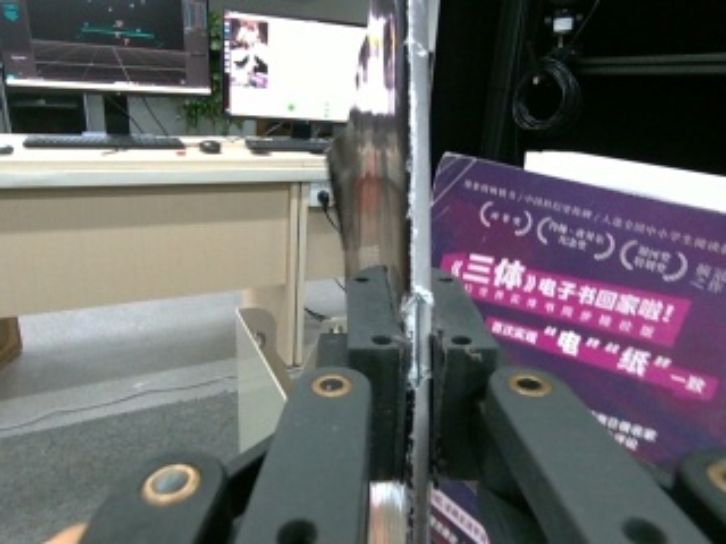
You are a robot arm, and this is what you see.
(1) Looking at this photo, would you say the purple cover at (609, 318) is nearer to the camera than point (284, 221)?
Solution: Yes.
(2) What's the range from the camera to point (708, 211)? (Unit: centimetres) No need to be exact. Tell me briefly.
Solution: Looking through the camera, point (708, 211) is about 22 cm away.
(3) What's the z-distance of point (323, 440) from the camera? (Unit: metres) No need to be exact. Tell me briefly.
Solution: Along the camera's viewing axis, point (323, 440) is 0.06 m out.
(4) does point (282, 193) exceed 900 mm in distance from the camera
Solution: Yes.
